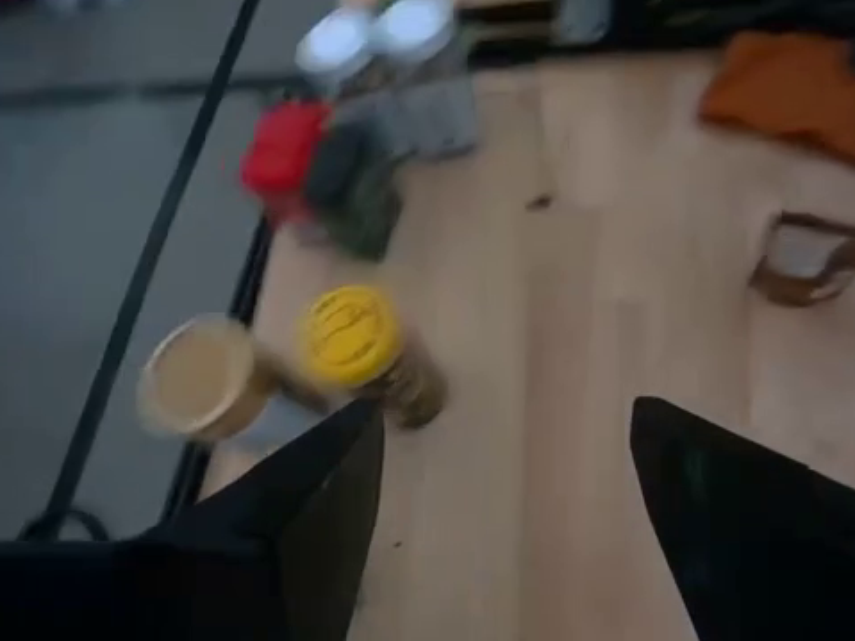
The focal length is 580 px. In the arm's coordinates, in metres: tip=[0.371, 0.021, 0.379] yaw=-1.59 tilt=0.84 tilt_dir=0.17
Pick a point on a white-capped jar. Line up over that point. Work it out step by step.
White-capped jar: at (420, 40)
Going straight down, the gripper lands at: (577, 571)
Offset right in the image ≈ -0.056 m
Offset up in the image ≈ 0.270 m
Image right, in the arm's axes = (cos(yaw), sin(yaw)) = (cos(-1.59), sin(-1.59)) = (-0.019, -1.000)
Image up, in the arm's axes = (-sin(yaw), cos(yaw)) = (1.000, -0.019)
Move = offset right × image right + offset up × image up = -0.056 × (-0.019, -1.000) + 0.270 × (1.000, -0.019) = (0.271, 0.051) m
New position = tip + move = (0.371, 0.021) + (0.271, 0.051) = (0.642, 0.072) m
Distance to move = √(0.271² + 0.051²) = 0.276 m
Lined up before moving (within 0.02 m)? 0.276 ≥ 0.02, so no
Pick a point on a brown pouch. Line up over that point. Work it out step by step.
Brown pouch: at (820, 250)
Going straight down, the gripper lands at: (577, 571)
Offset right in the image ≈ 0.190 m
Offset up in the image ≈ 0.196 m
Image right, in the arm's axes = (cos(yaw), sin(yaw)) = (cos(-1.59), sin(-1.59)) = (-0.019, -1.000)
Image up, in the arm's axes = (-sin(yaw), cos(yaw)) = (1.000, -0.019)
Move = offset right × image right + offset up × image up = 0.190 × (-0.019, -1.000) + 0.196 × (1.000, -0.019) = (0.192, -0.194) m
New position = tip + move = (0.371, 0.021) + (0.192, -0.194) = (0.563, -0.173) m
Distance to move = √(0.192² + (-0.194)²) = 0.273 m
Lined up before moving (within 0.02 m)? 0.273 ≥ 0.02, so no
